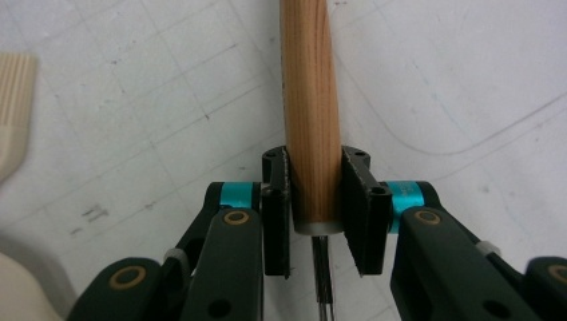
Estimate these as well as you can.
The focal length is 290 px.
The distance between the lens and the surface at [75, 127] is 0.113 meters.
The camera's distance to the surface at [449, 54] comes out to 0.115 meters.
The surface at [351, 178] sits 0.080 meters from the camera.
